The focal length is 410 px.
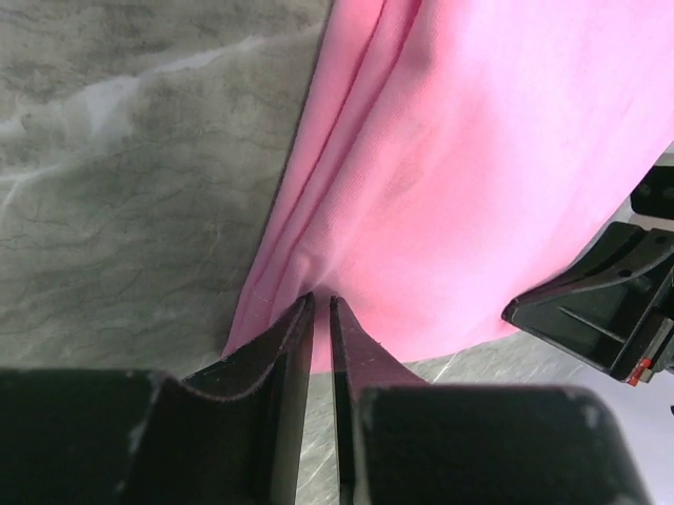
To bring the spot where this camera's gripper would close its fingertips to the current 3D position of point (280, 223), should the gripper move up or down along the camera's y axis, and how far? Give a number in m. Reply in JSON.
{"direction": "up", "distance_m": 0.028}

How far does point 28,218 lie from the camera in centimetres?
9.1

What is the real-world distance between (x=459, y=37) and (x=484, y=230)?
0.297 ft

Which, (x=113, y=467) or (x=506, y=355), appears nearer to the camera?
(x=113, y=467)

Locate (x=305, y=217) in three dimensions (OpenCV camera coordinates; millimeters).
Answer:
(-9, -12, 129)

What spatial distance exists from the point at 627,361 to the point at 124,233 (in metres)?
0.295

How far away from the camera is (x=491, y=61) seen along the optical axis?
0.424ft

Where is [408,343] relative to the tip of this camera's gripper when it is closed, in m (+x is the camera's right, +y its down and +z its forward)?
(0.041, 0.026, 0.053)

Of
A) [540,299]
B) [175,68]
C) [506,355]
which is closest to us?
[175,68]

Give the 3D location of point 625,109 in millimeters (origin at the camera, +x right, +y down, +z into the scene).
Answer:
(139, -70, 196)

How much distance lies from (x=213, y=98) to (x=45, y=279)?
60 mm

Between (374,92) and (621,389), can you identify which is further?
(621,389)

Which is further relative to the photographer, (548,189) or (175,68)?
(548,189)

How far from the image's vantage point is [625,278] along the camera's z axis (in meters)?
0.253

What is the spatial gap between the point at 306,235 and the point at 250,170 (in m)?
0.026

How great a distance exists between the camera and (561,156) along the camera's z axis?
0.182 m

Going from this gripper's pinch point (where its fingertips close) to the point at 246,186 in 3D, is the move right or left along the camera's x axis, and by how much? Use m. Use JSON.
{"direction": "left", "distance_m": 0.020}

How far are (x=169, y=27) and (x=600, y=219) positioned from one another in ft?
0.856

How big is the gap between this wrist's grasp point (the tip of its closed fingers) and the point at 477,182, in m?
0.078

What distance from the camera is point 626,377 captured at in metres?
0.258

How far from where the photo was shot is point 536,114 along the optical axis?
0.158m

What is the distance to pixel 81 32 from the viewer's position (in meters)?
0.080

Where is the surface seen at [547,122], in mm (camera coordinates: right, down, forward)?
(85, -54, 165)

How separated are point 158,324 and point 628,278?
0.267 meters

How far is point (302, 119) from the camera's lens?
0.390ft

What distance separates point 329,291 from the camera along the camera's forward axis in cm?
14.9

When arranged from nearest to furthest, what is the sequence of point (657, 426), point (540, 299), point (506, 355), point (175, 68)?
point (175, 68), point (540, 299), point (506, 355), point (657, 426)
